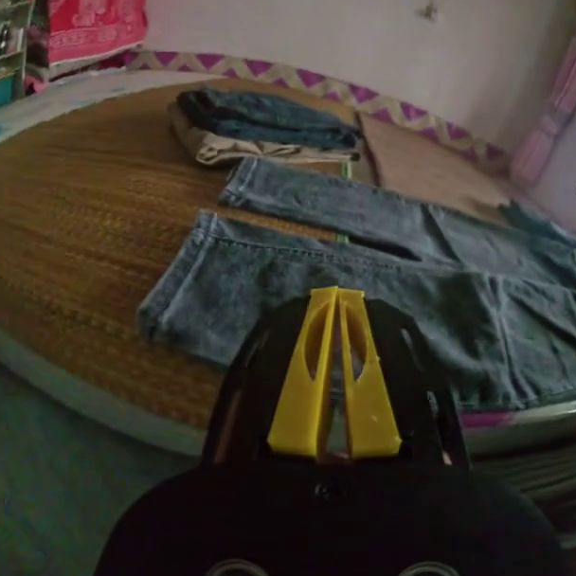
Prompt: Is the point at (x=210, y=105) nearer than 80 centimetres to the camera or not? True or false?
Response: true

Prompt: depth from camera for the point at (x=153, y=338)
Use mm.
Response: 242 millimetres or so.

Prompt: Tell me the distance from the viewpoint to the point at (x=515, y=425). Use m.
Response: 0.290 metres from the camera.

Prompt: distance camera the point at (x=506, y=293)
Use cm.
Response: 42.5 centimetres, roughly.

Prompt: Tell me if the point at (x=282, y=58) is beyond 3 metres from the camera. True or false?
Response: false

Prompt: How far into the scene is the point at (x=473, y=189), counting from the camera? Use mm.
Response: That's 1033 millimetres.

